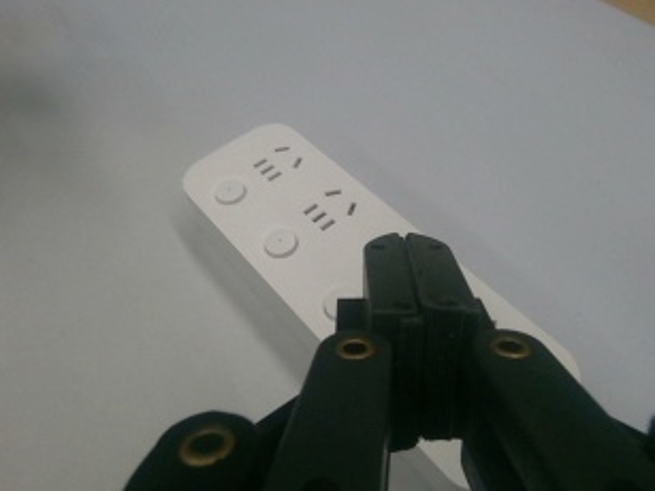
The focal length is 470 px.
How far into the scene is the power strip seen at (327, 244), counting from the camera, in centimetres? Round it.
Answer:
21 cm
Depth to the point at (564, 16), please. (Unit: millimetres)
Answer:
357 mm
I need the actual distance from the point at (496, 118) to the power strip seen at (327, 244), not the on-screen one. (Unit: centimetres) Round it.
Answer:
16 cm
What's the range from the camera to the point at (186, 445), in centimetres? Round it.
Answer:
6 cm
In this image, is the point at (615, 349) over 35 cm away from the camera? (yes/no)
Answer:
no
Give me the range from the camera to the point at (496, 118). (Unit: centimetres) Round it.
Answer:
29 cm
